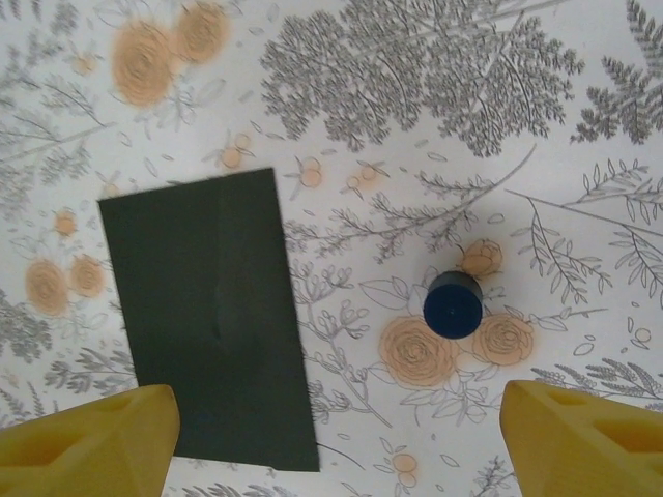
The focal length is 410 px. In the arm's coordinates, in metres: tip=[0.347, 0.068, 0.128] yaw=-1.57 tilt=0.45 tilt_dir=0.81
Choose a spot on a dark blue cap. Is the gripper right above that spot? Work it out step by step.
Dark blue cap: pixel (452, 304)
Where the gripper would land: (412, 290)
Error right in the picture ≈ 0.020 m
Error up in the picture ≈ 0.001 m
Picture right, in the arm's axes = (cos(yaw), sin(yaw)) = (cos(-1.57), sin(-1.57)) = (0.001, -1.000)
Picture up, in the arm's axes = (-sin(yaw), cos(yaw)) = (1.000, 0.001)
Move = error right * picture right + error up * picture up = 0.020 * (0.001, -1.000) + 0.001 * (1.000, 0.001) = (0.001, -0.020) m
Goal = tip + move = (0.347, 0.068) + (0.001, -0.020) = (0.348, 0.048) m
Length of the move = sqrt(0.001^2 + (-0.020)^2) = 0.02002 m
Lined up (within 0.02 m)? 0.02002 >= 0.02, so no
